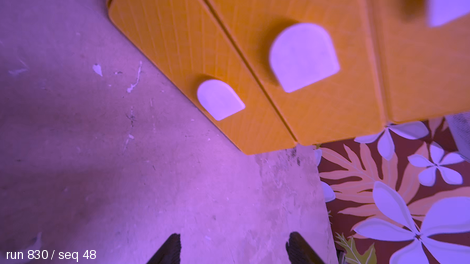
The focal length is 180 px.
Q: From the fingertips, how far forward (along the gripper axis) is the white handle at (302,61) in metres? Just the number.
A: 0.044
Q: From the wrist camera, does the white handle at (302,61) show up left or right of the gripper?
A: right
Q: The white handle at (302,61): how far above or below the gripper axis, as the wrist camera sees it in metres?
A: up by 0.082
